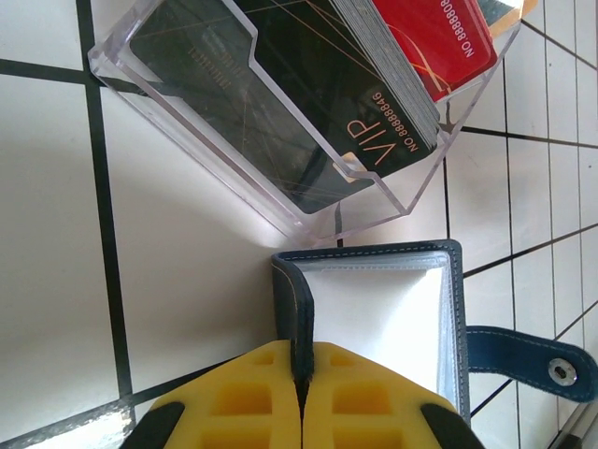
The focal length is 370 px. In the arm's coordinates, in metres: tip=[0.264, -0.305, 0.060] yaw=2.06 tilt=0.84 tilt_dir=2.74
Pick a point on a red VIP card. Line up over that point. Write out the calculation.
Red VIP card: at (443, 35)
Where the gripper would land: (207, 324)
Offset right in the picture ~ 0.054 m
Offset up in the picture ~ 0.099 m
Picture right, in the arm's axes = (cos(yaw), sin(yaw)) = (cos(2.06), sin(2.06)) = (-0.470, 0.883)
Picture up, in the arm's axes = (-sin(yaw), cos(yaw)) = (-0.883, -0.470)
Move = offset right * picture right + offset up * picture up = 0.054 * (-0.470, 0.883) + 0.099 * (-0.883, -0.470) = (-0.113, 0.001) m
Goal = tip + move = (0.264, -0.305) + (-0.113, 0.001) = (0.151, -0.304) m
Distance to move = sqrt((-0.113)**2 + 0.001**2) = 0.113 m
Lined up before moving (within 0.02 m)? 0.113 >= 0.02, so no
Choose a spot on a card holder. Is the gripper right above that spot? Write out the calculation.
Card holder: at (387, 303)
Where the gripper would land: (207, 324)
Offset right in the picture ~ 0.057 m
Offset up in the picture ~ 0.006 m
Picture right, in the arm's axes = (cos(yaw), sin(yaw)) = (cos(2.06), sin(2.06)) = (-0.470, 0.883)
Picture up, in the arm's axes = (-sin(yaw), cos(yaw)) = (-0.883, -0.470)
Move = offset right * picture right + offset up * picture up = 0.057 * (-0.470, 0.883) + 0.006 * (-0.883, -0.470) = (-0.032, 0.048) m
Goal = tip + move = (0.264, -0.305) + (-0.032, 0.048) = (0.232, -0.257) m
Distance to move = sqrt((-0.032)**2 + 0.048**2) = 0.058 m
Lined up (within 0.02 m)? 0.058 >= 0.02, so no
